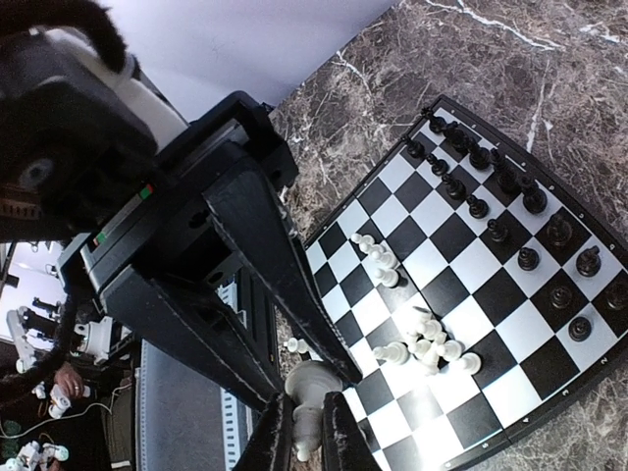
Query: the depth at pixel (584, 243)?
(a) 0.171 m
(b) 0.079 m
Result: (a)
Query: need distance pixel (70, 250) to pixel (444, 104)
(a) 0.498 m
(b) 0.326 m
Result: (b)
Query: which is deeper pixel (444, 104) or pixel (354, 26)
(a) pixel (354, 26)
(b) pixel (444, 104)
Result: (a)
